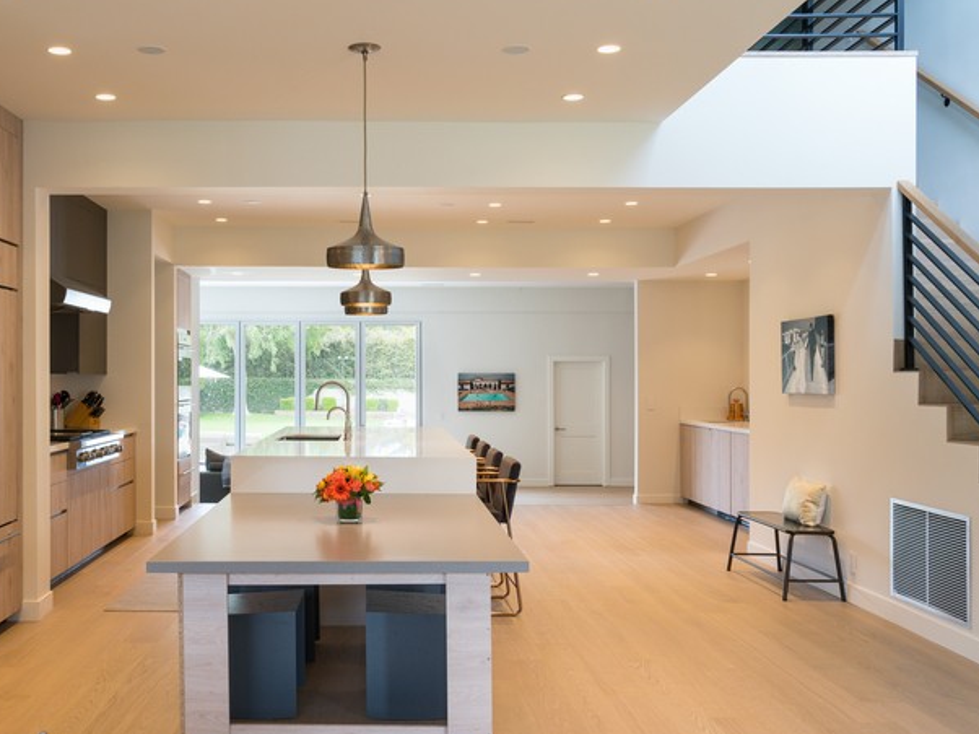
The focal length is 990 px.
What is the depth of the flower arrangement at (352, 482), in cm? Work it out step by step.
Opposite edges: (315, 486), (383, 484)
Real span: about 27.2 cm
Apparent span = sqrt((383 - 315)^2 + (486 - 484)^2) = 68 px
Distance = focal length * real span / apparent span = 990 * 27.2 / 68 = 396.0 cm
